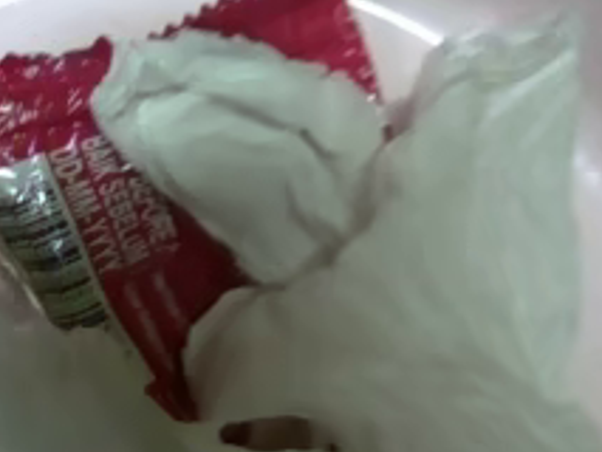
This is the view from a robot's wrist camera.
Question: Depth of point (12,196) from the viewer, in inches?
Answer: The depth is 4.6 in.

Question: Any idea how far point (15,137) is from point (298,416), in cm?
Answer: Roughly 5.1 cm.

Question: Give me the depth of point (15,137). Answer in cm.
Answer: I'd estimate 11.8 cm.

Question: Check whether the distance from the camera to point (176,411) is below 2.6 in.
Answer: No.

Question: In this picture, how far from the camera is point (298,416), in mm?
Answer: 104 mm.

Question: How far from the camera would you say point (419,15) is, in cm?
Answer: The depth is 13.6 cm.

